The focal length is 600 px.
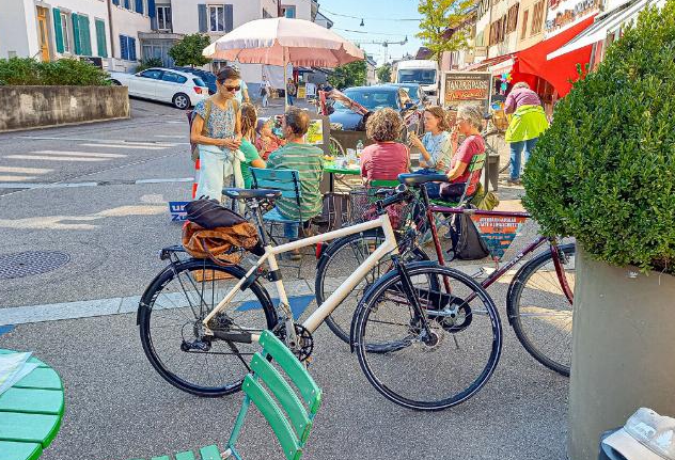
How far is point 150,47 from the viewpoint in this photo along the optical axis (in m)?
37.9

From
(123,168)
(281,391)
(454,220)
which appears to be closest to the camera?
(281,391)

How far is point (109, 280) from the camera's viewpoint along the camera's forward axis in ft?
17.6

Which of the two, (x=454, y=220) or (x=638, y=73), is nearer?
(x=638, y=73)

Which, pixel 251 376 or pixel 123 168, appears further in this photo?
pixel 123 168

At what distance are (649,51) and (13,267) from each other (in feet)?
18.0

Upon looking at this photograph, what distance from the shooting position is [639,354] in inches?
90.9

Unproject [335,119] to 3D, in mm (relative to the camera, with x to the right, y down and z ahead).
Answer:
(-40, -2569, 13843)

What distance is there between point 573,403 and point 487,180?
6366mm

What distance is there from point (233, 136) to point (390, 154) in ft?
5.61

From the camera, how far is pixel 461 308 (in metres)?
3.46

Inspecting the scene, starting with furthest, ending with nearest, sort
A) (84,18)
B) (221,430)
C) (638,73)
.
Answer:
(84,18)
(221,430)
(638,73)

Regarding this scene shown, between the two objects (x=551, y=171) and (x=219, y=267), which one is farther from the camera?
(x=219, y=267)

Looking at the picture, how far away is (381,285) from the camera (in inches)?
128

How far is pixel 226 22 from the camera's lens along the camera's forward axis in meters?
40.0

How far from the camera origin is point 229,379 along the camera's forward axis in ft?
11.9

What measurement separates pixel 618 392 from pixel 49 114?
18403 mm

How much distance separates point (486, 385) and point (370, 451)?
982 millimetres

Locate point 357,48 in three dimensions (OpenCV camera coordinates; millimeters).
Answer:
(355, -3287, 10862)

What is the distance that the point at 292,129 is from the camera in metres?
5.66

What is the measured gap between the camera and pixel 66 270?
220 inches

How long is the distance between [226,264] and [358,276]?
74cm

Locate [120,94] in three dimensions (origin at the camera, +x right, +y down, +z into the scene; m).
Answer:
(-7.63, -4.76, 20.84)
